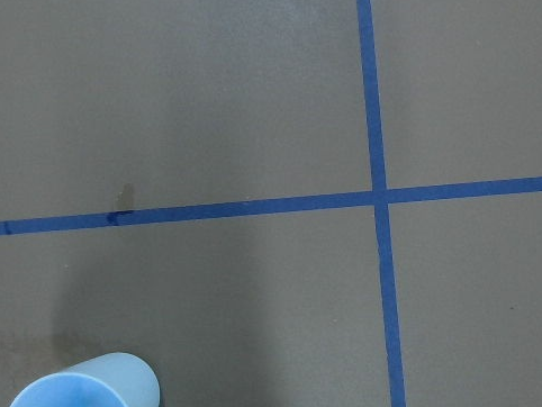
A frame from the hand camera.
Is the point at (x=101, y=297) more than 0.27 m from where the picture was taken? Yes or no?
Yes.
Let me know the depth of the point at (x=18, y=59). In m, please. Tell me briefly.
The z-distance from the camera to the point at (x=18, y=59) is 0.372 m.
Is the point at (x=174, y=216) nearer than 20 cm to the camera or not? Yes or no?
No.
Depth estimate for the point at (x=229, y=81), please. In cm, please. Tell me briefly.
In this image, the depth of the point at (x=229, y=81) is roughly 36.4 cm.
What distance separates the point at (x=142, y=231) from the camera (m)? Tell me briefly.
The camera is separated from the point at (x=142, y=231) by 0.367 m.
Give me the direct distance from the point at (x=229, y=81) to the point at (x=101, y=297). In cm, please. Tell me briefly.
Taking depth into account, the point at (x=229, y=81) and the point at (x=101, y=297) are 17.6 cm apart.
